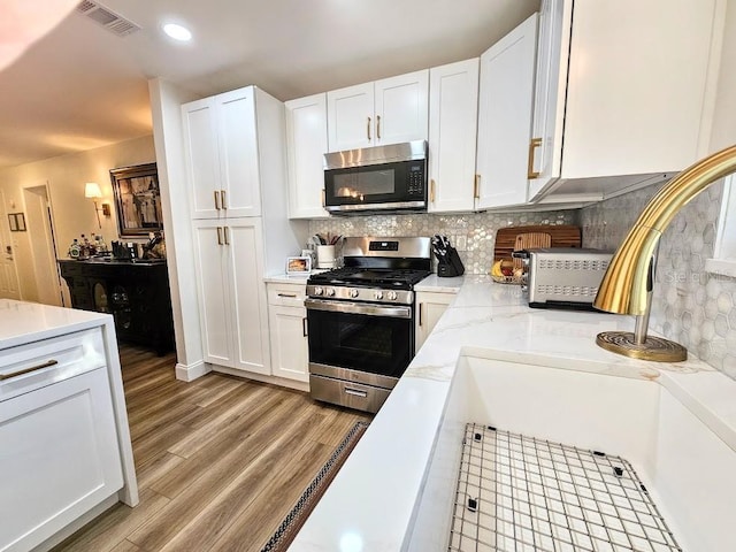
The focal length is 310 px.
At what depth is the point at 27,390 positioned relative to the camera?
1.06 m

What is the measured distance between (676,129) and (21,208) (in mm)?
7806

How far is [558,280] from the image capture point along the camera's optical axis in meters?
1.25

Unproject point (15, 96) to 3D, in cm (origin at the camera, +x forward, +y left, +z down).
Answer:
(250, 284, -145)

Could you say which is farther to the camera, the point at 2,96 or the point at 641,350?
the point at 2,96

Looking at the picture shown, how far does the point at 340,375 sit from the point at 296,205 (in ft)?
4.51

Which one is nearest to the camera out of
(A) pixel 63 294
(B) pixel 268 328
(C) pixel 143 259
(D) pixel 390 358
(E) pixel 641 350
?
(E) pixel 641 350

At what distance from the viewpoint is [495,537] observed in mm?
495

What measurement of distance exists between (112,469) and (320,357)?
1168 millimetres

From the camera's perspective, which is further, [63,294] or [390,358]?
[63,294]

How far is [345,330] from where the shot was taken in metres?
2.11

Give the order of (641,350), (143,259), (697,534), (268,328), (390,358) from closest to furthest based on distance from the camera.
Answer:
1. (697,534)
2. (641,350)
3. (390,358)
4. (268,328)
5. (143,259)

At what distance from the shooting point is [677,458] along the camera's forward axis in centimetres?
58

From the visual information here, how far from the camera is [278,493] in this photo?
58.1 inches

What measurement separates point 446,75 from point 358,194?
94 cm

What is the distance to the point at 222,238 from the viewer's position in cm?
244

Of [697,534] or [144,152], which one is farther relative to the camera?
[144,152]

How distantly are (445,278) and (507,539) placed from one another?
175 centimetres

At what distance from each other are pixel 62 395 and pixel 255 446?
977 millimetres

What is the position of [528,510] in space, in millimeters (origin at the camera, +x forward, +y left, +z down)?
(544, -281, 410)

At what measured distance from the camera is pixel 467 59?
2084mm

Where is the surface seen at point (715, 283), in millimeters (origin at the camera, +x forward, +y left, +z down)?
(713, -798, 17)

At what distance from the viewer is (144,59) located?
80.6 inches
